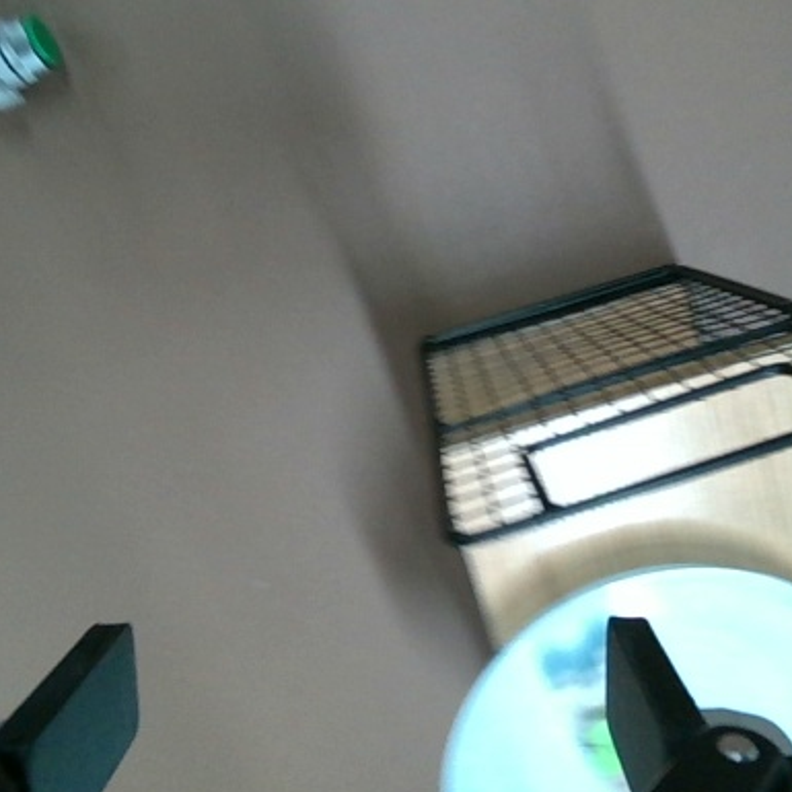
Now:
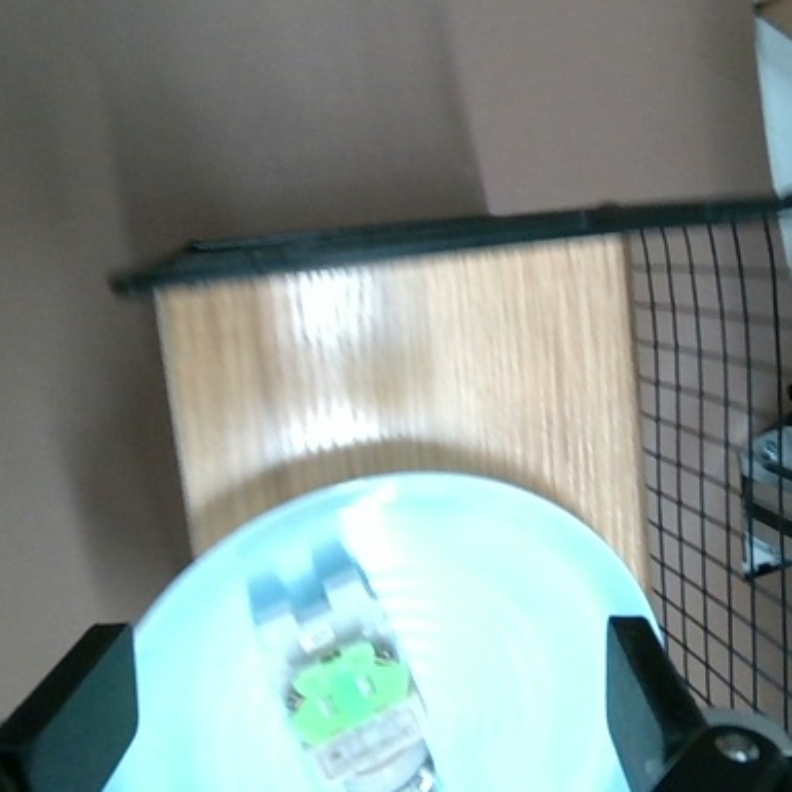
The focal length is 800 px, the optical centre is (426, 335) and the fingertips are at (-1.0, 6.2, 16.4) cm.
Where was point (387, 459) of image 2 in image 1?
[632, 549]
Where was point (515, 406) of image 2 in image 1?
[733, 493]
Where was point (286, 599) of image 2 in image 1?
[571, 668]
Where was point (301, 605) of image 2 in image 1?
[584, 670]
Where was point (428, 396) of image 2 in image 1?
[657, 496]
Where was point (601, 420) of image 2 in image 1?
out of view
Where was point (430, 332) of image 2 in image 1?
[653, 447]
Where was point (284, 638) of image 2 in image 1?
[573, 698]
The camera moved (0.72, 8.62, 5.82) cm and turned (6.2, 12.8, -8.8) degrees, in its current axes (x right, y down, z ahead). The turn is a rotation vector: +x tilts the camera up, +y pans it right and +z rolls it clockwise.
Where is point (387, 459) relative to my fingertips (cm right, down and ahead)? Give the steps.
Match in image 1: (632, 549)
Lens distortion: small
Corrected for the turn = (632, 549) rotated by (-6.2, -12.8, 8.8) degrees = (412, 654)
Disparity in y = 654 - 459 = 195 px
Pixels from centre = 654 - 335 = 319 px
Depth = (focal length · move down - pixels from centre · move ahead) / disparity = (800 · 8.62 - 319 · 5.82) / 195 = (6896 - 1856.58) / 195 = 5039.42 / 195 = 25.8 cm
Right of the camera = (x - centre x) · depth / focal length = (387 - 426) · 25.8 / 800 = -1.3 cm
Down from the camera = (y - centre y) · depth / focal length = (459 - 335) · 25.8 / 800 = 4.0 cm
From the fingertips = (right, down, depth) - fingertips = (-1.3, 4.0, 25.8) - (-1.0, 6.2, 16.4) = (-0.3, -2.2, 9.4) cm
Between the fingers? no
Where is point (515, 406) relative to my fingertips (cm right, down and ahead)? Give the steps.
Match in image 1: (733, 493)
Lens distortion: small
Corrected for the turn = (733, 493) rotated by (-6.2, -12.8, 8.8) degrees = (515, 605)
Disparity in y = 605 - 406 = 199 px
Pixels from centre = 605 - 335 = 270 px
Depth = (focal length · move down - pixels from centre · move ahead) / disparity = (800 · 8.62 - 270 · 5.82) / 199 = (6896 - 1571.4) / 199 = 5324.6 / 199 = 26.8 cm
Right of the camera = (x - centre x) · depth / focal length = (515 - 426) · 26.8 / 800 = 3.0 cm
Down from the camera = (y - centre y) · depth / focal length = (406 - 335) · 26.8 / 800 = 2.4 cm
From the fingertips = (right, down, depth) - fingertips = (3.0, 2.4, 26.8) - (-1.0, 6.2, 16.4) = (4.0, -3.8, 10.4) cm
Between the fingers? no
